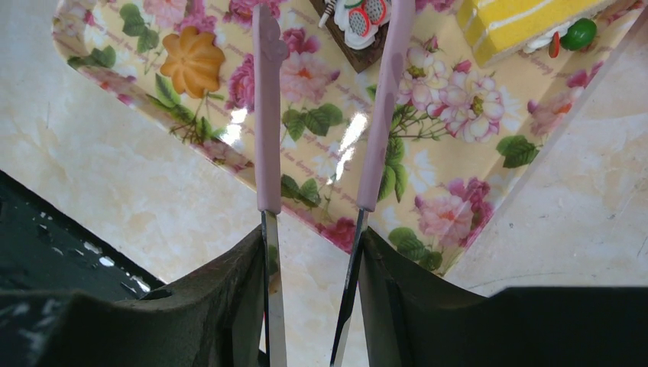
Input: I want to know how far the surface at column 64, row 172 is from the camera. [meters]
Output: 0.245
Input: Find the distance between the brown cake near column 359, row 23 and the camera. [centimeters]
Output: 15.0
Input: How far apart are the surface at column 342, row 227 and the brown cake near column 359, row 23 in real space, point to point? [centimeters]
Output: 11.1
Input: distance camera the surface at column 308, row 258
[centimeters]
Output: 21.3
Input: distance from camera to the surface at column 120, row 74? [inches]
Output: 8.9
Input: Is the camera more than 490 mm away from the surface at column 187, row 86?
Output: no
